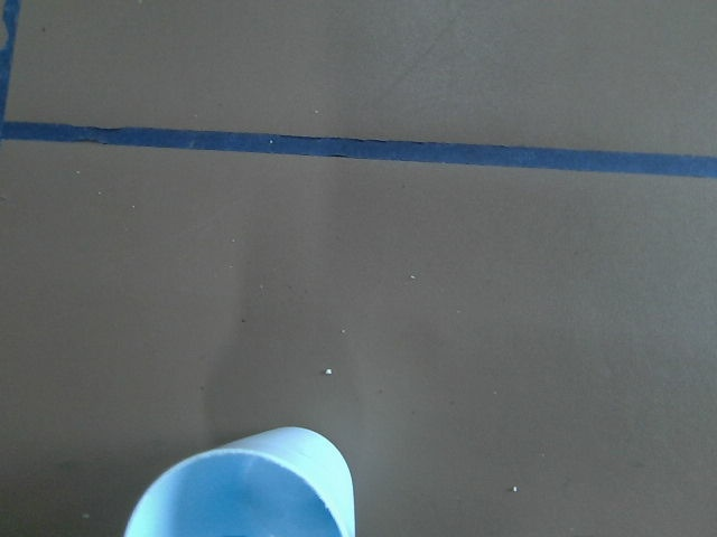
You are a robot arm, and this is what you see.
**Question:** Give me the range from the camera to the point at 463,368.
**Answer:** around 24.3 cm

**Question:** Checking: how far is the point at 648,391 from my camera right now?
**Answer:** around 23.4 cm

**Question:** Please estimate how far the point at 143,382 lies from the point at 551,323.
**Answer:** around 20.0 cm

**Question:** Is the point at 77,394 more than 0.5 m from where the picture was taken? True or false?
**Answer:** false

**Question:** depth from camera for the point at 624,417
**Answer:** around 23.4 cm

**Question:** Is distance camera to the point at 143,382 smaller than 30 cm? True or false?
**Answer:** true

